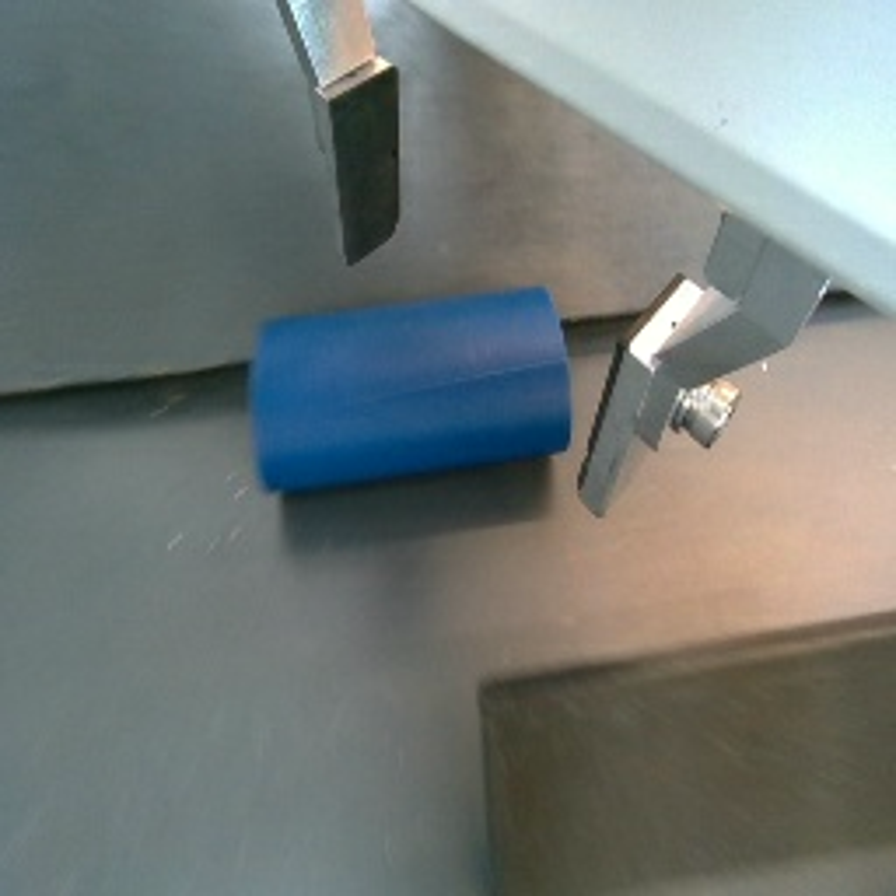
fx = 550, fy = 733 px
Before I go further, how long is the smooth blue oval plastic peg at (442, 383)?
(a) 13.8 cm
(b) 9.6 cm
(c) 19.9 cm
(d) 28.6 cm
b

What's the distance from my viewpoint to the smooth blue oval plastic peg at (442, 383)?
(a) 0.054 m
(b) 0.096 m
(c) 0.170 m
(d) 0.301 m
c

